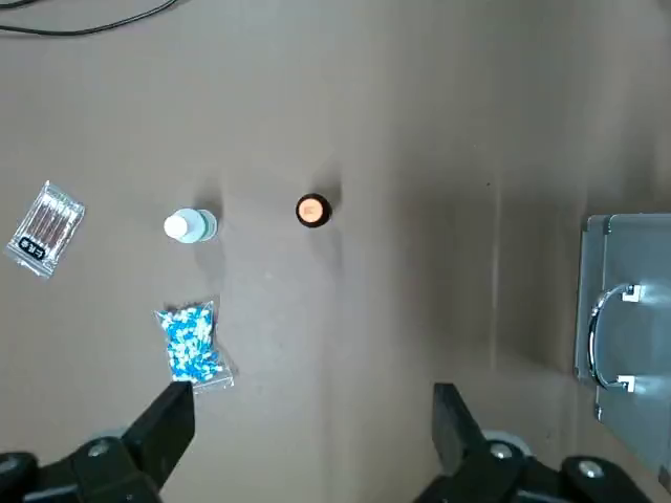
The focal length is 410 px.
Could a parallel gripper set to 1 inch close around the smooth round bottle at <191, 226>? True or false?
False
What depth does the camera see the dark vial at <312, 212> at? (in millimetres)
Depth: 510 millimetres.
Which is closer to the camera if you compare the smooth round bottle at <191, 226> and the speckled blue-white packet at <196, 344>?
The smooth round bottle is closest.
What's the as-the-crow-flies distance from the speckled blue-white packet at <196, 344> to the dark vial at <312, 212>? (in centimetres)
About 28.4 centimetres.
